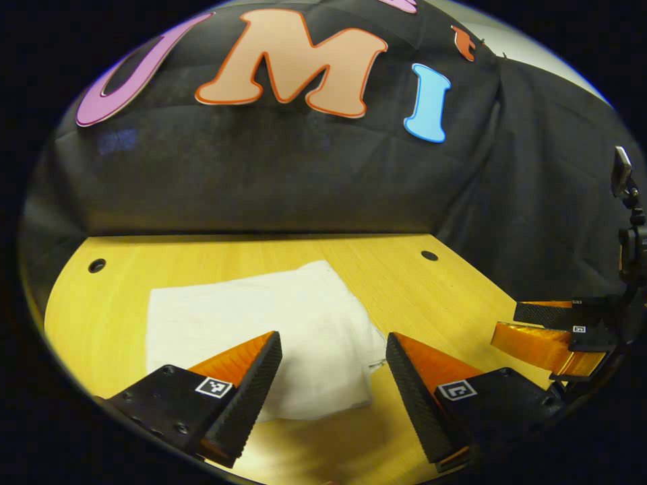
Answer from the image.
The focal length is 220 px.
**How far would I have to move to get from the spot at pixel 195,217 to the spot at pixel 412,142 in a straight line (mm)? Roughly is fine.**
461

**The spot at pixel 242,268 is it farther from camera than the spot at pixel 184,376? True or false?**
true

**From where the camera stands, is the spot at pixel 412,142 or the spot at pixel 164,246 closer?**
spot at pixel 164,246

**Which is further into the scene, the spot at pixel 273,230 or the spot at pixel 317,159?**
spot at pixel 273,230

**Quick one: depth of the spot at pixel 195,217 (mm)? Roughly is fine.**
343

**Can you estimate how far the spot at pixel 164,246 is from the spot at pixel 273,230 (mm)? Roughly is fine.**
226

